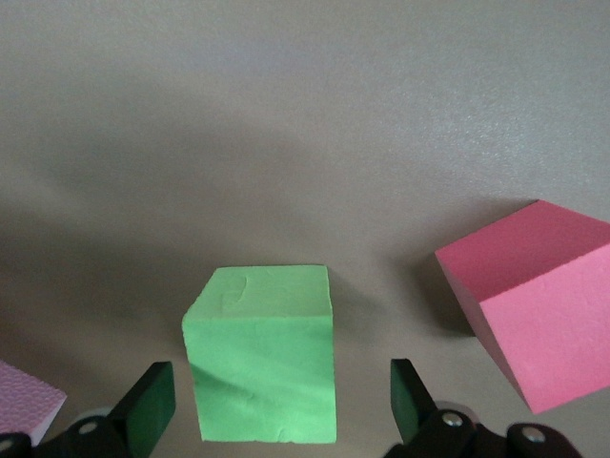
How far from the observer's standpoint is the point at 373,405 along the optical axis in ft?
0.723

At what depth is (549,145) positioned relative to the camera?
0.180 metres

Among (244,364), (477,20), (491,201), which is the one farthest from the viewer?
(491,201)

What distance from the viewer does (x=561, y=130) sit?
178mm

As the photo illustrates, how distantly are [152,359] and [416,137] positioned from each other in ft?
0.631

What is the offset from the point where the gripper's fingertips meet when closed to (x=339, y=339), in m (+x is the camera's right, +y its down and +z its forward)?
(0.029, 0.002, 0.046)

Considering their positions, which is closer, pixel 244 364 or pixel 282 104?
pixel 244 364

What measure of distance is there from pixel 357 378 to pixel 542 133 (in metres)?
0.164

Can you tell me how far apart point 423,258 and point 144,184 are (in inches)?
5.96

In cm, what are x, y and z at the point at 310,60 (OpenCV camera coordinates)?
(0.2, -8.0, 17.3)

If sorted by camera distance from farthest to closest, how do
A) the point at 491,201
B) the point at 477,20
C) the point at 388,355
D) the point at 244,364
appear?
1. the point at 388,355
2. the point at 491,201
3. the point at 477,20
4. the point at 244,364

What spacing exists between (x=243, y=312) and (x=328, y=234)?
0.220ft

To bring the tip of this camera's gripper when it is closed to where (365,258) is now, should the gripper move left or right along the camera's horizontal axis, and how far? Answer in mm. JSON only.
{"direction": "right", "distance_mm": 42}

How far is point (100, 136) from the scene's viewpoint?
18.5cm

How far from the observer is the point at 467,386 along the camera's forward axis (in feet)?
0.707

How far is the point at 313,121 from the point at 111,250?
0.422ft

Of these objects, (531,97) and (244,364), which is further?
(531,97)

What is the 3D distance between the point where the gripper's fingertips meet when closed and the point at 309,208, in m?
0.077

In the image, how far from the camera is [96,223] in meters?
0.196

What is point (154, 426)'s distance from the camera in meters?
0.130

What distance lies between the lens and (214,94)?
0.178m

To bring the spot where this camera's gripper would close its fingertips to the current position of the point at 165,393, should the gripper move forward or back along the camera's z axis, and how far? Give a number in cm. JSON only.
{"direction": "back", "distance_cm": 2.3}

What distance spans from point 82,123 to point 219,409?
15.2cm

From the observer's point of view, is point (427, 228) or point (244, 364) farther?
point (427, 228)

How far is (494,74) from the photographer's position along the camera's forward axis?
17.3cm

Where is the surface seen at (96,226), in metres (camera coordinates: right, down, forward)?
(-0.113, -0.002, 0.196)

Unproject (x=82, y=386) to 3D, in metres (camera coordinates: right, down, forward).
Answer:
(-0.137, 0.095, 0.222)
